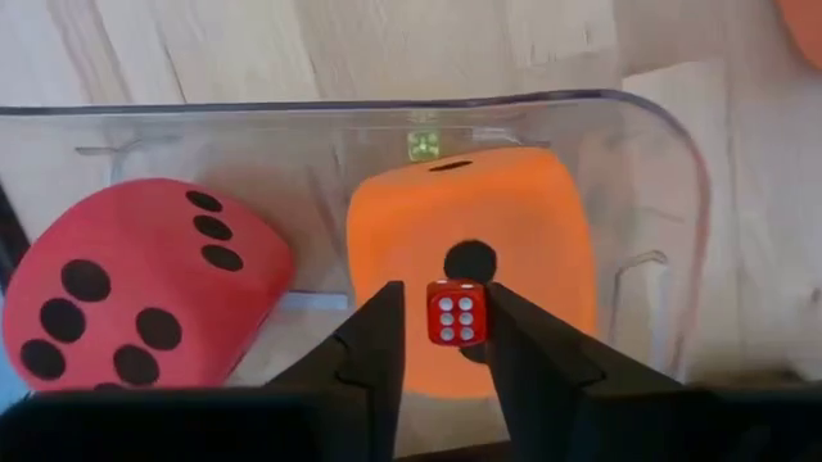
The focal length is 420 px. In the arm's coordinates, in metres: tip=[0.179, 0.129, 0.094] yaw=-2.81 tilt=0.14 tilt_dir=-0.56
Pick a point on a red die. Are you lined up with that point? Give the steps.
Red die: pixel (457, 322)
Where the gripper would land: (449, 298)
Offset right in the image ~ 0.002 m
Offset up in the image ~ 0.000 m
Image right, in the arm's axes = (cos(yaw), sin(yaw)) = (cos(-2.81), sin(-2.81)) = (-0.946, -0.326)
Image up, in the arm's axes = (-sin(yaw), cos(yaw)) = (0.326, -0.946)
Move = offset right * image right + offset up * image up = 0.002 * (-0.946, -0.326) + 0.000 * (0.326, -0.946) = (-0.002, -0.001) m
Goal = tip + move = (0.179, 0.129) + (-0.002, -0.001) = (0.177, 0.128) m
Length of the move = sqrt((-0.002)**2 + (-0.001)**2) = 0.002 m
Lined up (within 0.02 m)? 0.002 < 0.02, so yes
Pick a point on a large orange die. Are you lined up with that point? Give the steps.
Large orange die: pixel (472, 216)
Where the gripper would land: (449, 298)
Offset right in the image ~ 0.007 m
Offset up in the image ~ 0.015 m
Image right, in the arm's axes = (cos(yaw), sin(yaw)) = (cos(-2.81), sin(-2.81)) = (-0.946, -0.326)
Image up, in the arm's axes = (-sin(yaw), cos(yaw)) = (0.326, -0.946)
Move = offset right * image right + offset up * image up = 0.007 * (-0.946, -0.326) + 0.015 * (0.326, -0.946) = (-0.002, -0.016) m
Goal = tip + move = (0.179, 0.129) + (-0.002, -0.016) = (0.177, 0.113) m
Length of the move = sqrt((-0.002)**2 + (-0.016)**2) = 0.016 m
Lined up (within 0.02 m)? 0.016 < 0.02, so yes
